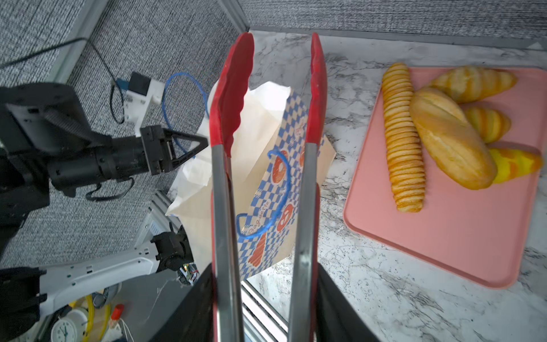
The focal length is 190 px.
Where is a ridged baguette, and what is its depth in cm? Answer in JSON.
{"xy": [402, 139], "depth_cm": 40.3}
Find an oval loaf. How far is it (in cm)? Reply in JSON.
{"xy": [449, 142], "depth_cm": 32.9}
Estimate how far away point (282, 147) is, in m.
0.262
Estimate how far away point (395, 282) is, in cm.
37.5
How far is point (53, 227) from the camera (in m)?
0.576
